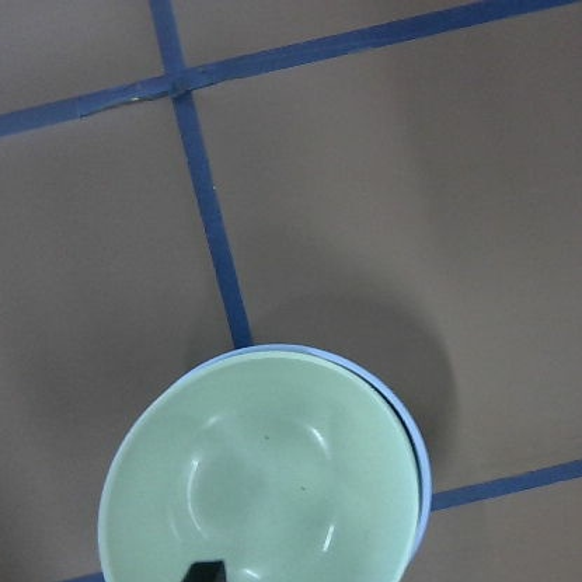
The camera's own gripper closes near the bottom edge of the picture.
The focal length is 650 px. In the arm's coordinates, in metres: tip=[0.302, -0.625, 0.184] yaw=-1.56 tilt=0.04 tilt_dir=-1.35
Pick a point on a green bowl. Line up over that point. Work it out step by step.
Green bowl: pixel (272, 466)
Going straight down, the gripper lands at: (388, 431)
Offset right in the image ≈ -0.058 m
Offset up in the image ≈ -0.027 m
Image right, in the arm's axes = (cos(yaw), sin(yaw)) = (cos(-1.56), sin(-1.56)) = (0.011, -1.000)
Image up, in the arm's axes = (-sin(yaw), cos(yaw)) = (1.000, 0.011)
Move = offset right · image right + offset up · image up = -0.058 · (0.011, -1.000) + (-0.027) · (1.000, 0.011) = (-0.028, 0.058) m
Target = tip + move = (0.302, -0.625) + (-0.028, 0.058) = (0.274, -0.567) m
Distance to move = √((-0.028)² + 0.058²) = 0.064 m
Lined up already (within 0.02 m)? 0.064 ≥ 0.02, so no
